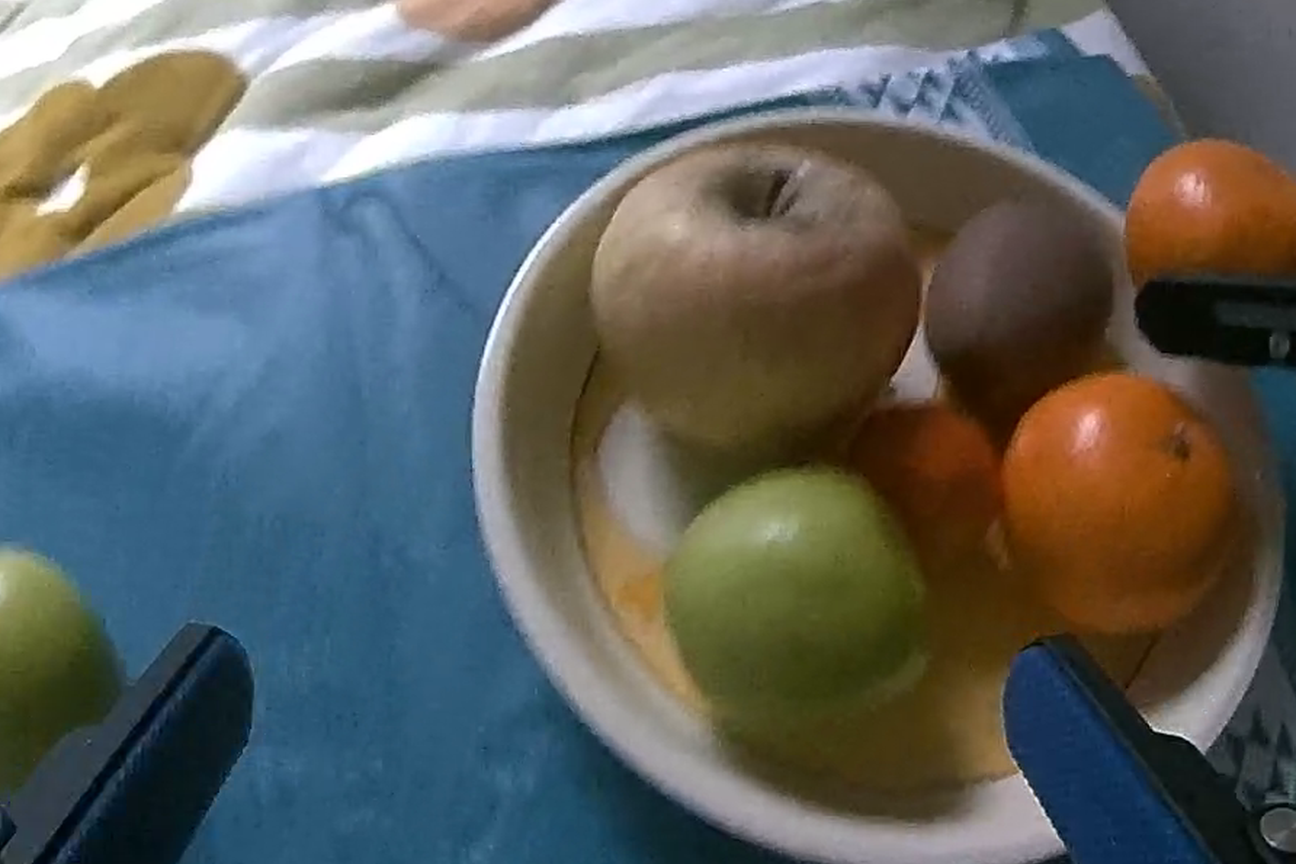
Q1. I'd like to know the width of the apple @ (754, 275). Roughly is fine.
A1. 3 in.

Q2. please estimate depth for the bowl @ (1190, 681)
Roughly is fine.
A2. 6 in.

